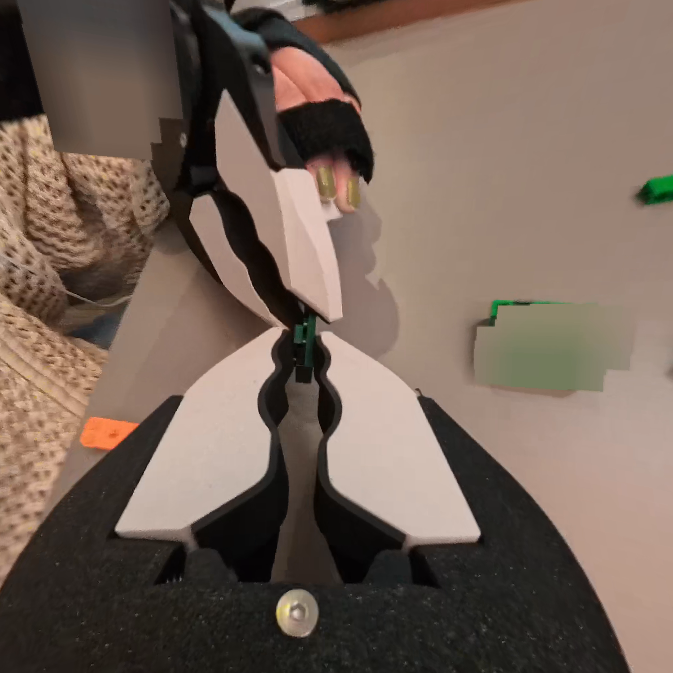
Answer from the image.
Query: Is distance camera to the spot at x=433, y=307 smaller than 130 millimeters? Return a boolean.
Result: false
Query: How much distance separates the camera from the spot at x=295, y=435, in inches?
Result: 6.9 inches
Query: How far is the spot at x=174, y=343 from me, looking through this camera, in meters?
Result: 0.212 meters
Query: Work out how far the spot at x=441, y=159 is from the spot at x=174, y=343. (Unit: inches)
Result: 8.2 inches
